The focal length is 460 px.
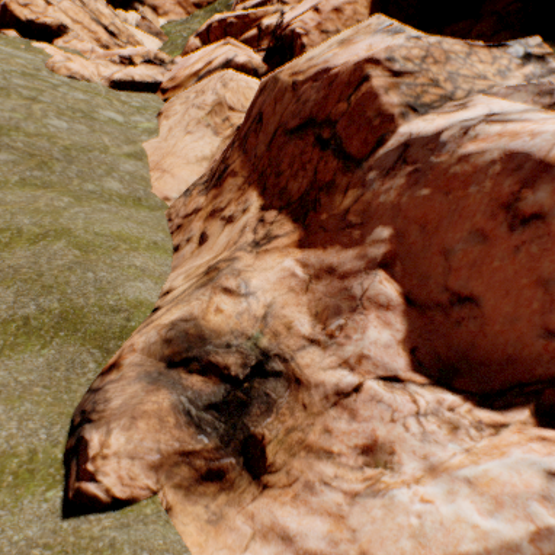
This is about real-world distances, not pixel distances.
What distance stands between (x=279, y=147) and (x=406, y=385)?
6.33m

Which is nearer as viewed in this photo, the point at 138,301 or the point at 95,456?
the point at 95,456

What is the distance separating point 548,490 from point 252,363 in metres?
4.57

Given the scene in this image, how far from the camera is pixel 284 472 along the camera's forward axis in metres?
6.90

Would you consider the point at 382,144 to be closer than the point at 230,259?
Yes

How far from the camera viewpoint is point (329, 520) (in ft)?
19.9

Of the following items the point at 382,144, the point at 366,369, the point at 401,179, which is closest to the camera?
the point at 366,369

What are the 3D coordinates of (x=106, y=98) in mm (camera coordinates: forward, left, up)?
(20915, 7773, 8094)

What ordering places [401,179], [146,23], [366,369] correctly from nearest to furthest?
1. [366,369]
2. [401,179]
3. [146,23]

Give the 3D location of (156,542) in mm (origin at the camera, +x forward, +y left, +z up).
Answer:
(6470, 1768, -3849)

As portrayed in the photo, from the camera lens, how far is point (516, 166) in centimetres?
681

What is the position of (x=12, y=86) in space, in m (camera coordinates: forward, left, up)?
(17.69, 10.32, 7.40)

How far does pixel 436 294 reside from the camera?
24.1 ft

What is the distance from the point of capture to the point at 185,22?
133 ft

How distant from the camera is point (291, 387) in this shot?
7.50 metres

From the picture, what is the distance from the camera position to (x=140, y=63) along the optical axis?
25.2 metres

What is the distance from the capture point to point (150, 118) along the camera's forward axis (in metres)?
20.7

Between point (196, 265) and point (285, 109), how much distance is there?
4.18 m

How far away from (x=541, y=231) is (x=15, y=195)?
41.0ft

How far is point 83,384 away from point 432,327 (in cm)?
634

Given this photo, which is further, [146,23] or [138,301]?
[146,23]

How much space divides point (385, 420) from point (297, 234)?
4246mm

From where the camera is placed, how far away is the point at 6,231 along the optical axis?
435 inches
